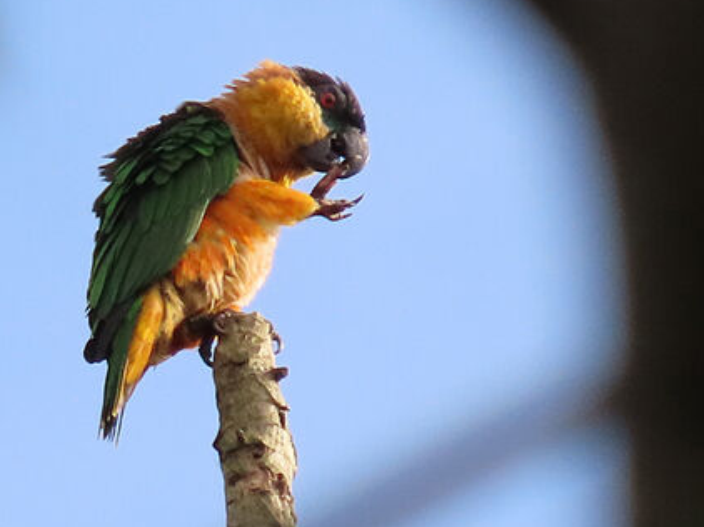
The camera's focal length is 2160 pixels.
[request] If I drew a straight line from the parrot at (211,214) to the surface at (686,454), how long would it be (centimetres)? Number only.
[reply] 67.6
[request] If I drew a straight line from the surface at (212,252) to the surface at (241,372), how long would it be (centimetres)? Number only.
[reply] 27.1
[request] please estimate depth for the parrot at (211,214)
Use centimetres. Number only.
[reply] 108.1
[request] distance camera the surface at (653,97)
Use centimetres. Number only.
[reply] 43.6
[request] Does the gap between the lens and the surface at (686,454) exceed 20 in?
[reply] no
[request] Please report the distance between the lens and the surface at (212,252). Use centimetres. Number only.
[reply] 106.0
